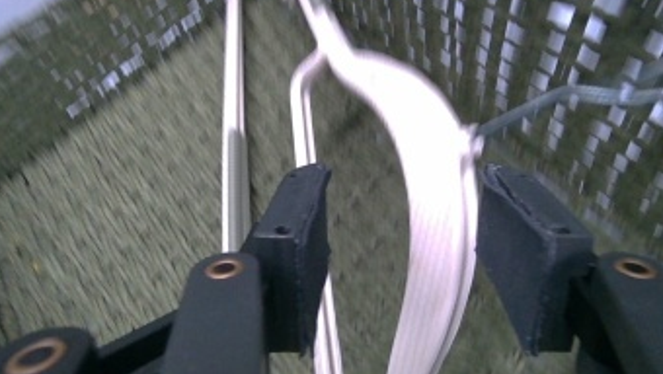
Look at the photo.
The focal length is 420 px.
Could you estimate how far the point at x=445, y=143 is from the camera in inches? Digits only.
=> 4.9
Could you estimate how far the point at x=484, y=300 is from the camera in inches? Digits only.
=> 7.0
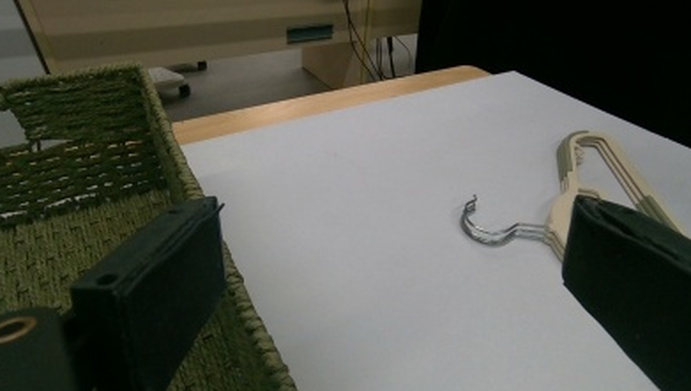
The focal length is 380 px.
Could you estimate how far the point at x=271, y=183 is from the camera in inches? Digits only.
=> 15.5
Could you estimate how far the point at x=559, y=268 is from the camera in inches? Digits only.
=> 12.8
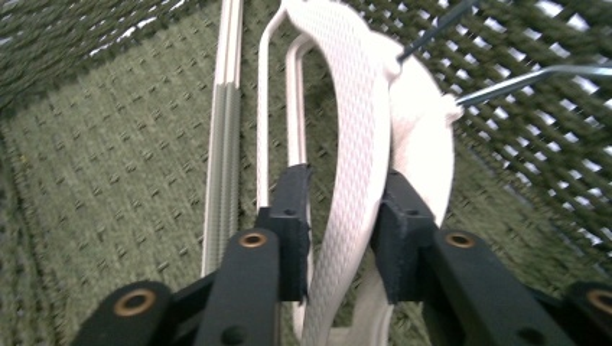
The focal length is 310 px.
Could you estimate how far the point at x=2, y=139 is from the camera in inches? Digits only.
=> 8.9
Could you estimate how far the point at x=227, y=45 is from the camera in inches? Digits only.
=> 9.4
